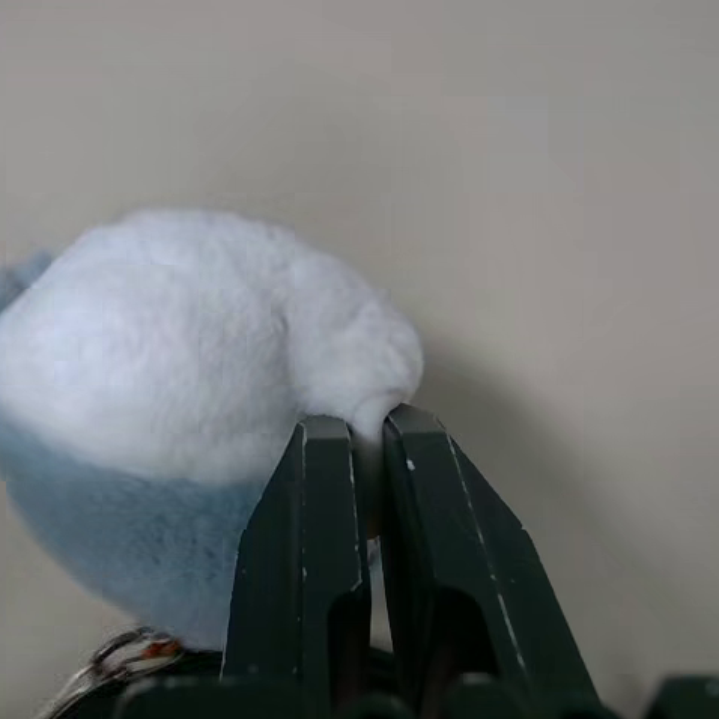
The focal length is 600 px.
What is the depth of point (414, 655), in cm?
6.8
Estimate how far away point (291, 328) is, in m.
0.10
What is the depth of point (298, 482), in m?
0.07
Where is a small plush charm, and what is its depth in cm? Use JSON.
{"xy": [149, 361], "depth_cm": 9.3}
